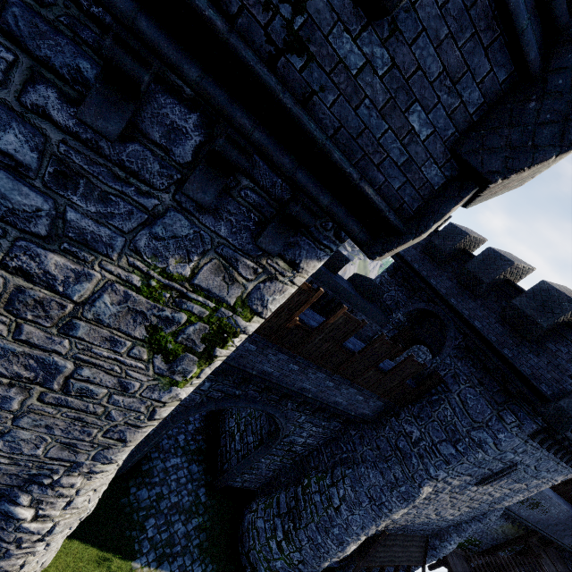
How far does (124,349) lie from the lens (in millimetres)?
4289

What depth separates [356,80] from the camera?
7.95 feet

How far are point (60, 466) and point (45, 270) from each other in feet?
15.7

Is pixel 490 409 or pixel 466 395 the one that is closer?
pixel 490 409

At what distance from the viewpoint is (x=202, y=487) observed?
14305 millimetres

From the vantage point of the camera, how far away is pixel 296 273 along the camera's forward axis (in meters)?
4.07

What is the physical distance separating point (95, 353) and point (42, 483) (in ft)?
13.2

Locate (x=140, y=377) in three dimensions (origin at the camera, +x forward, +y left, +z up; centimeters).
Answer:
(469, 238, -150)

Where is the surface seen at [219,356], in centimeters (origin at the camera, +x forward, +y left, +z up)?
(480, 112, -118)

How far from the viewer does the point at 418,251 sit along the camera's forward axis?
1519 centimetres

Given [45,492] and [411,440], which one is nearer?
[45,492]

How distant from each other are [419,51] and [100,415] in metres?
6.65

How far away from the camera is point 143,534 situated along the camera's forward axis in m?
11.4

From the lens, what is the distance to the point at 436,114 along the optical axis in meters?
2.70

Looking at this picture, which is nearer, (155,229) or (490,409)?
(155,229)

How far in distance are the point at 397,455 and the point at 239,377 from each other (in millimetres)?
7253

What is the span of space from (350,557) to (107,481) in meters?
16.5

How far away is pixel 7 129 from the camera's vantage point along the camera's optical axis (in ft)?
8.42

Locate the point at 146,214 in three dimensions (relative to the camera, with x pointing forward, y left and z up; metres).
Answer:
(3.21, 1.57, 0.81)

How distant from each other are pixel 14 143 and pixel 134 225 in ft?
3.85

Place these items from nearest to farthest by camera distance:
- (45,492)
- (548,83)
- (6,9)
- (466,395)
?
(6,9) < (548,83) < (45,492) < (466,395)

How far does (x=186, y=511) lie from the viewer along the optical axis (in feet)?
42.8

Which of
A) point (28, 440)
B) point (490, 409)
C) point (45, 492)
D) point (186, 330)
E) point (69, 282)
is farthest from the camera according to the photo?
point (490, 409)
